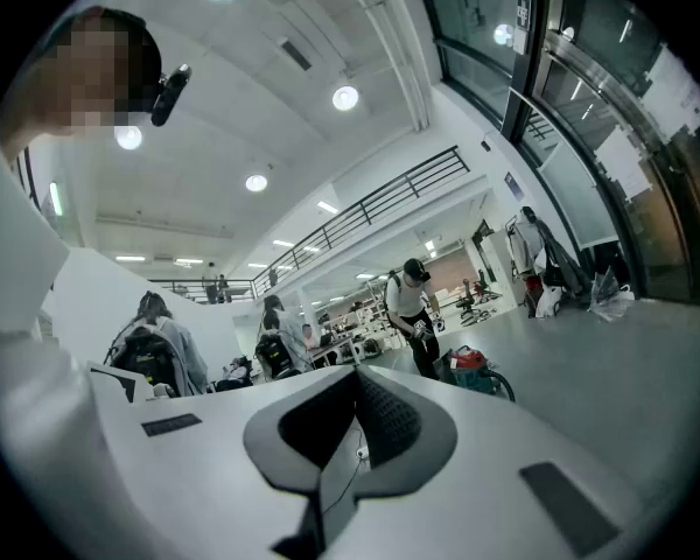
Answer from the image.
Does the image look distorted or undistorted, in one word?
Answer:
Distorted
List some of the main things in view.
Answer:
People, backpacks, ceiling lamps, railing, hanging clothes, glass door
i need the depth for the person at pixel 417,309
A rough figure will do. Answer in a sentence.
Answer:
The person at pixel 417,309 has a depth from the camera of 1.9 metres.
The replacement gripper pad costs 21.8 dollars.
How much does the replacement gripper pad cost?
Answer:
21.8 dollars
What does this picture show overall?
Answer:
A fisheye view of a large indoor workspace with a railed upper level, several people, and a gripper in the foreground.
